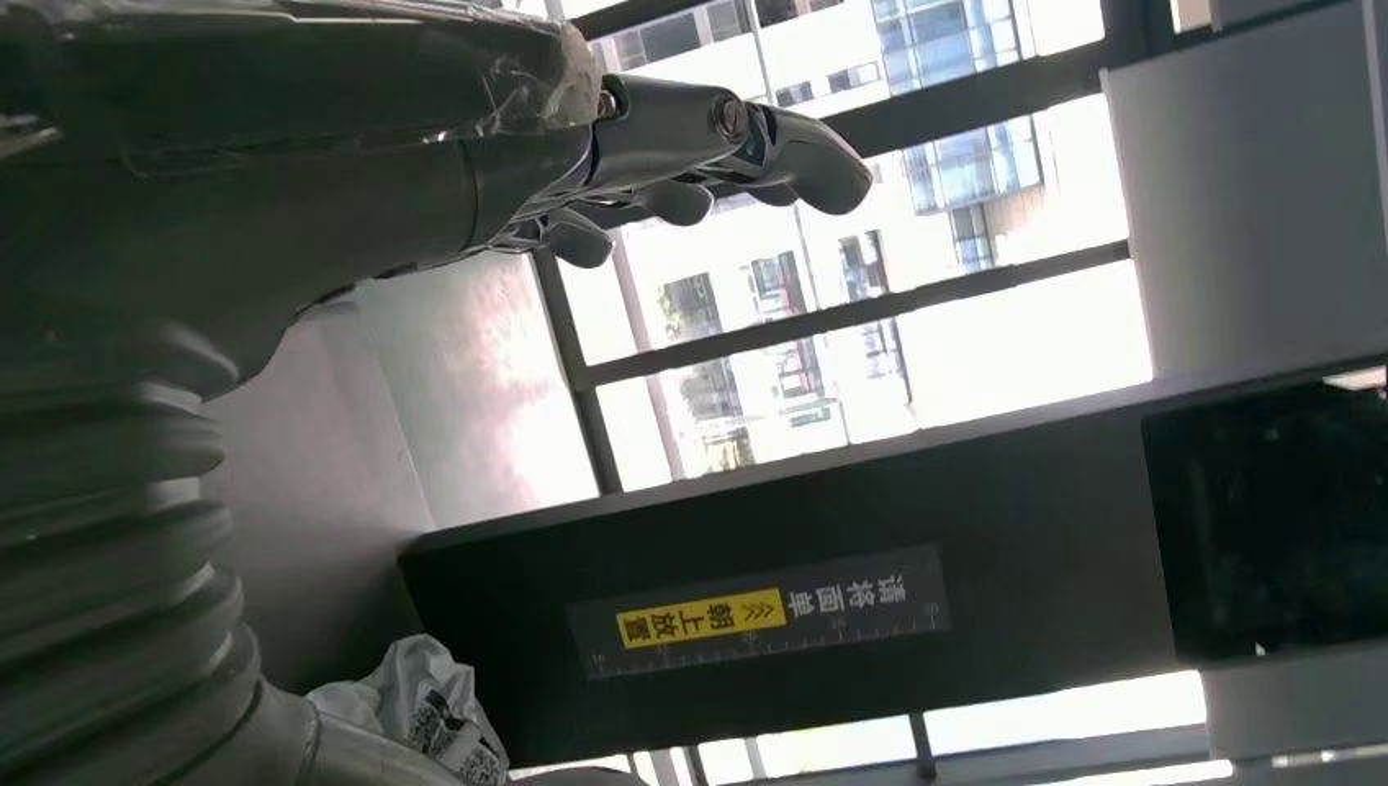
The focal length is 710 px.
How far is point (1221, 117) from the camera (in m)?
1.842
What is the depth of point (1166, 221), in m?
1.906
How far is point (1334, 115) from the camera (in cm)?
178.2
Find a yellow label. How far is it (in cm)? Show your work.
Position in the image: (743, 613)
Edges: (620, 632), (783, 606)
Size in pixels = √((783 - 620)² + (632 - 606)²) = 165 px
Actual size ≈ 8.1 cm
Depth = focal length · actual size / size in pixels = 710 · 8.1 / 165 = 34.9 cm
